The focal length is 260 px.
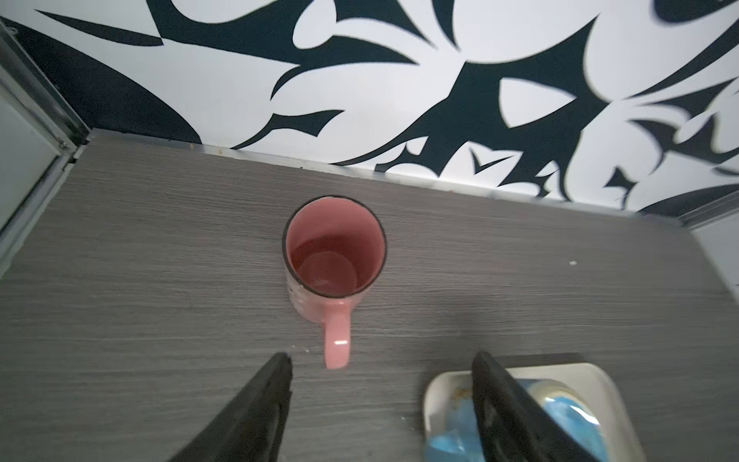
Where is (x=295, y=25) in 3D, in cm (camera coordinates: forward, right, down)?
(27.1, -8.9, -19.2)

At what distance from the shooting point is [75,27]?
10.35 inches

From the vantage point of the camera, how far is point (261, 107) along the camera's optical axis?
0.345 meters

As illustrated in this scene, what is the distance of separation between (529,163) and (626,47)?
183 mm

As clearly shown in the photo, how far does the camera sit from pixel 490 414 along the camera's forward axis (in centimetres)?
8.1

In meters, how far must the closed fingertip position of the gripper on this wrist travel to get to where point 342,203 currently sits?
0.160

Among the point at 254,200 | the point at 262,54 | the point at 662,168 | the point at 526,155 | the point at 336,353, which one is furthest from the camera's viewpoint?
the point at 662,168

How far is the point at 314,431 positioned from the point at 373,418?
59mm

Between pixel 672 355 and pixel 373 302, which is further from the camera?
pixel 672 355

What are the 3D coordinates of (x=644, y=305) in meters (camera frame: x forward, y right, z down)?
(0.440, 0.452, 0.136)

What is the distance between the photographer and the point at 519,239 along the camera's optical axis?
0.437 m

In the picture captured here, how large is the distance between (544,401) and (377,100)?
1.125 ft

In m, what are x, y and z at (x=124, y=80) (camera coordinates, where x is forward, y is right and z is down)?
(0.307, -0.304, -0.156)

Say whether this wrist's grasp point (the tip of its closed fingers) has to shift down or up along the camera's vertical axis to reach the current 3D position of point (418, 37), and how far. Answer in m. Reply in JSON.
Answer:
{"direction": "up", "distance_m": 0.241}

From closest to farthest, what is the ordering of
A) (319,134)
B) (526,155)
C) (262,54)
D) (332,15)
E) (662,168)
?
(332,15) → (262,54) → (319,134) → (526,155) → (662,168)

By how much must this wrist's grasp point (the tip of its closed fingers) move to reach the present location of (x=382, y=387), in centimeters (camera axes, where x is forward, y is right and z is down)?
(18.6, 0.4, 11.8)

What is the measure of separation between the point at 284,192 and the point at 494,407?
34.0 centimetres

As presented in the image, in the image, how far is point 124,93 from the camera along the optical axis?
12.58 inches

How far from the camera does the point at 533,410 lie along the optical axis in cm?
6.6

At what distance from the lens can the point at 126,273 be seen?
268 mm

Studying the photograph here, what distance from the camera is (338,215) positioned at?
0.793 feet

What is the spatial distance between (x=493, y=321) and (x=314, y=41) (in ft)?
1.288

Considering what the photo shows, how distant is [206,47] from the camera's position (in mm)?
283

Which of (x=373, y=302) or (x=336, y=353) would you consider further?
(x=373, y=302)

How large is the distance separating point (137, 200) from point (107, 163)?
0.208ft

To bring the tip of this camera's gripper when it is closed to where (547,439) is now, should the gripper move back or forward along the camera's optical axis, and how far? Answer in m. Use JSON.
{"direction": "back", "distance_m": 0.036}

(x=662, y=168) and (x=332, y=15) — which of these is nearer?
(x=332, y=15)
